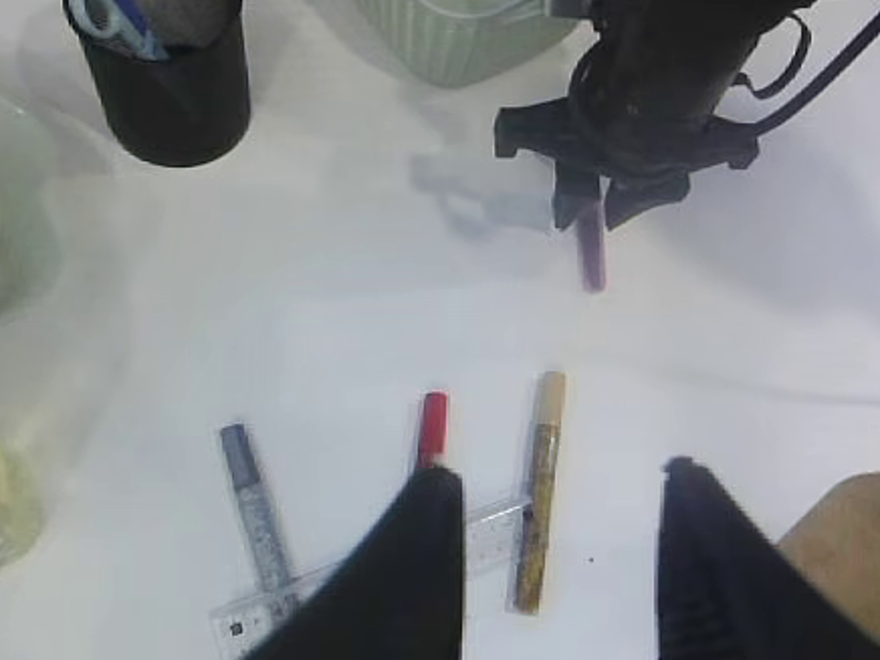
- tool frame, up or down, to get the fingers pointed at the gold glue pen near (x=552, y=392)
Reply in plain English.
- In the gripper frame, pointing straight at the gold glue pen near (x=552, y=392) requires the gripper to move down.
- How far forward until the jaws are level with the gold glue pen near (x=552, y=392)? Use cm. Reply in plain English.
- I'd say 39.6 cm.
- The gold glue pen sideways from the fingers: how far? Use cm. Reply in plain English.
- 0.2 cm left to line up with the gold glue pen.
